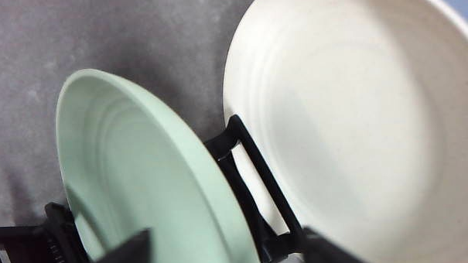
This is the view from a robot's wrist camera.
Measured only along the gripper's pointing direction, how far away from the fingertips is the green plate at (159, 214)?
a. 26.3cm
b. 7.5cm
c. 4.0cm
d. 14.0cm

b

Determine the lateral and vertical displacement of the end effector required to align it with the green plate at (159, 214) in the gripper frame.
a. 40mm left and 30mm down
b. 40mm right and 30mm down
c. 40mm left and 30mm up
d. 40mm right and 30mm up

a

